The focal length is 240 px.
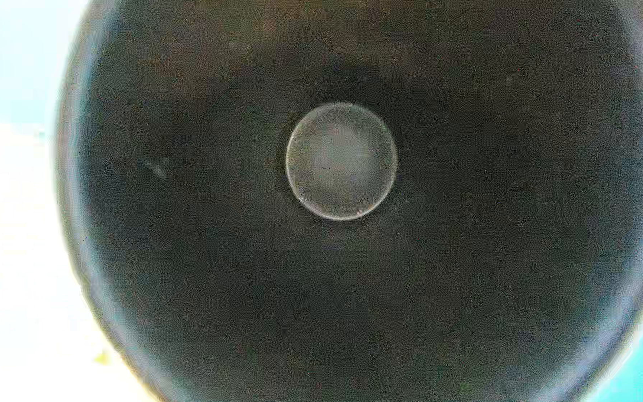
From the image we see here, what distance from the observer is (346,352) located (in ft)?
0.242

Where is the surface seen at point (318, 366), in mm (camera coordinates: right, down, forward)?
(-1, 42, 69)

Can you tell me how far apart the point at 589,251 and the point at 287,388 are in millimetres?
75

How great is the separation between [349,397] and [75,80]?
0.082 metres

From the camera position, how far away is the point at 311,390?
0.063m

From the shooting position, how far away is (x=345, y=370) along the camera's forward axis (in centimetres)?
6.8

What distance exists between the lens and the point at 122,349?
47 mm

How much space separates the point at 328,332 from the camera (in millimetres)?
81

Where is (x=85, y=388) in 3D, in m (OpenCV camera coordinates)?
(-0.174, 0.128, 0.191)

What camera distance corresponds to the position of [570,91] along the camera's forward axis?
56mm

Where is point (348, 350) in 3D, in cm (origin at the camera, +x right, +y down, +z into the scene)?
(0.8, 4.0, 7.3)

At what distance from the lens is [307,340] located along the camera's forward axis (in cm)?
7.4

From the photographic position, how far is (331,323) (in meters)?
0.085

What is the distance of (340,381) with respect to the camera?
6.4 centimetres
